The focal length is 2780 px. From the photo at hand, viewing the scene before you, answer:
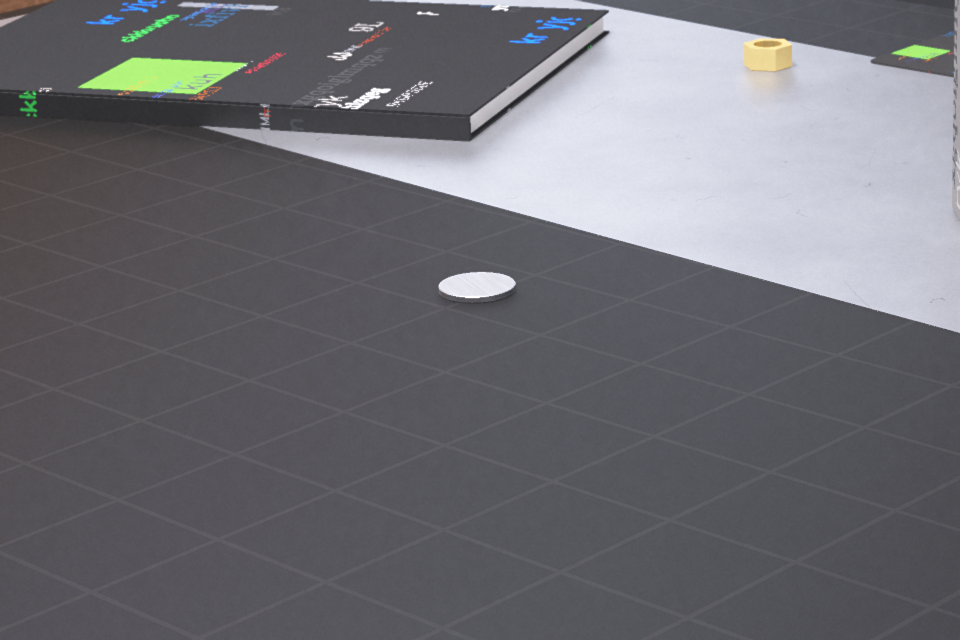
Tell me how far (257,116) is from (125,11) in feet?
0.555

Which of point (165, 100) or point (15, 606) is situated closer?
point (15, 606)

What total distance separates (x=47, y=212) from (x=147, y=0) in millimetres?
265

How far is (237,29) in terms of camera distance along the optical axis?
1094 mm

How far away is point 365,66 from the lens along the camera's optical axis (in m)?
1.029

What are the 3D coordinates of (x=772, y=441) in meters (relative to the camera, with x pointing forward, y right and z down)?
(0.691, 0.073, 0.030)

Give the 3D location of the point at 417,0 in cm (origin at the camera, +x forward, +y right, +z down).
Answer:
(117.1, -2.6, -13.4)

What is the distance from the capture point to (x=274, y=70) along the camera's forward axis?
102.9cm

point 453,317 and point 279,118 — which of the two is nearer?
point 453,317

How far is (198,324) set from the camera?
0.792 meters

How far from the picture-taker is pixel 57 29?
110.7 cm

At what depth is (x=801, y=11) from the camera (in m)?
1.123

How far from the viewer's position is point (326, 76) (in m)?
1.017

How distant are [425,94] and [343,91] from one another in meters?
0.031

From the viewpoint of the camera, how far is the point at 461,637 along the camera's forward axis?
59.4 cm

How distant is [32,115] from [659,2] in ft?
0.910

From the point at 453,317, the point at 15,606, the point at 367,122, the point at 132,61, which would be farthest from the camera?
the point at 132,61
